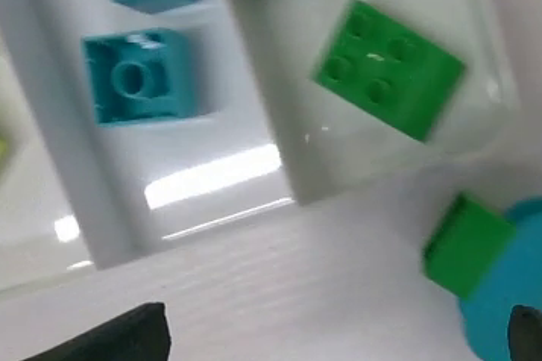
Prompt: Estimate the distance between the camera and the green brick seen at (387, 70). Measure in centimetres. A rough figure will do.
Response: 21 centimeters

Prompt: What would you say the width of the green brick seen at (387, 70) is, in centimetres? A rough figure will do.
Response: 3 centimeters

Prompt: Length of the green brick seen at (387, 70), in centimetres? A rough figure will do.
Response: 5 centimeters

